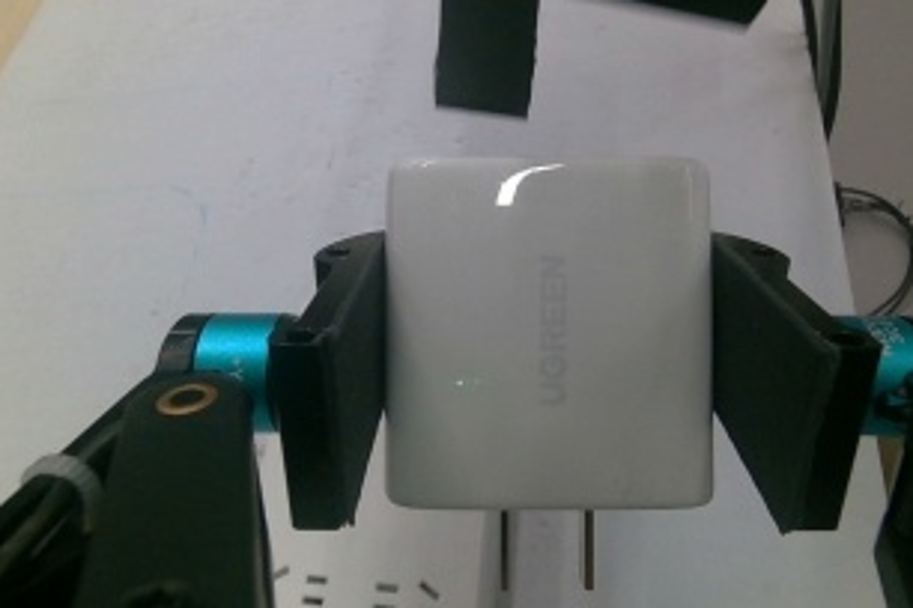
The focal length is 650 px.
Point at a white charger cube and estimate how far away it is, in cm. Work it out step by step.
Position in the image: (550, 254)
Opposite edges: (548, 165), (548, 508)
Apparent span = 508 − 165 = 343 px
True span ≈ 5.0 cm
Depth = focal length × true span / apparent span = 650 × 5.0 / 343 = 9.5 cm
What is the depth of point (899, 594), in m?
0.072
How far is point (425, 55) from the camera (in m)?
0.360
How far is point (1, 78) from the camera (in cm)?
43.1
